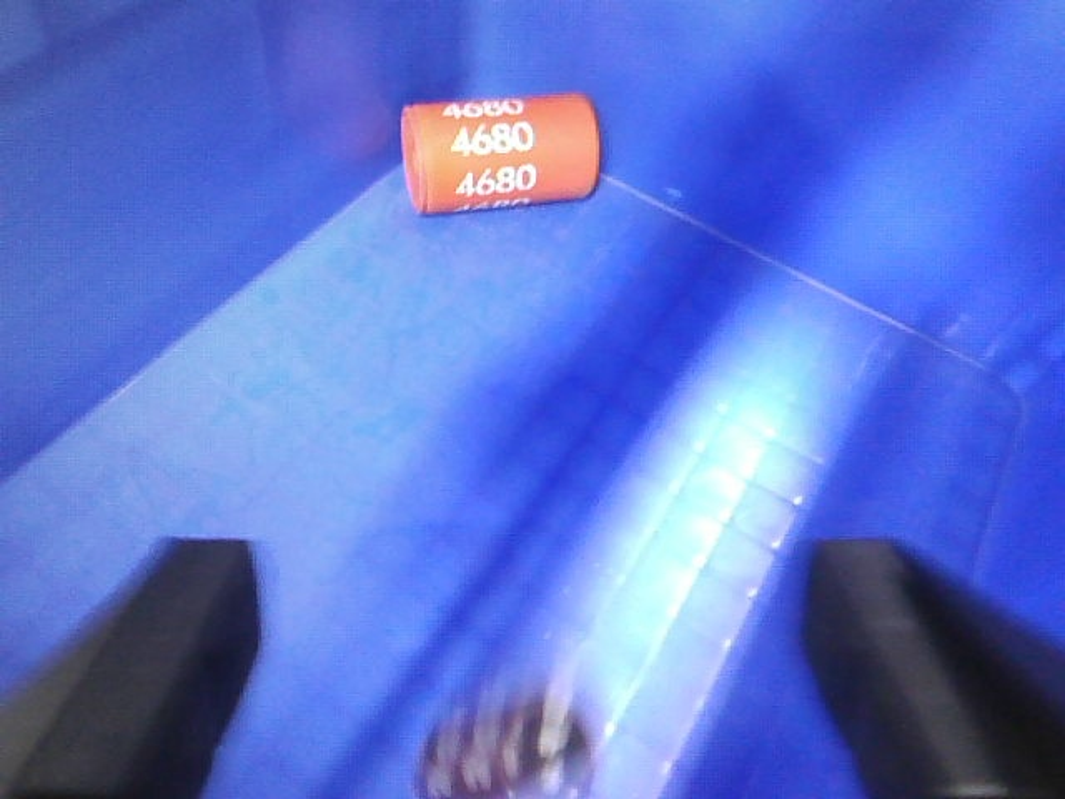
The true width of the orange cylinder is 5 cm.
The overall length of the orange cylinder works out to 9 cm.
The 3D distance between the large blue bin seen at (520, 448) and the orange cylinder seen at (511, 150) comes to 15 cm.
Of the orange cylinder and the large blue bin, the camera is farther from the orange cylinder.
